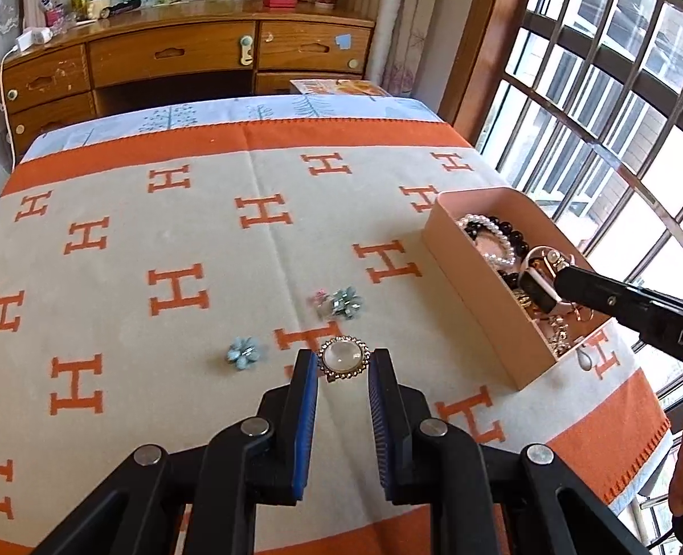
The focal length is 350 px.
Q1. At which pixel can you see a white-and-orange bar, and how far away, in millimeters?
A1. no white-and-orange bar in view

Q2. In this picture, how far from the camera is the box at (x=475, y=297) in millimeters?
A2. 269 millimeters

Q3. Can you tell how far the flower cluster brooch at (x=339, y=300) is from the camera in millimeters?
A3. 252 millimeters

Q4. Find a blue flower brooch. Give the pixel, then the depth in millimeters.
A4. (x=243, y=351), 219 millimeters

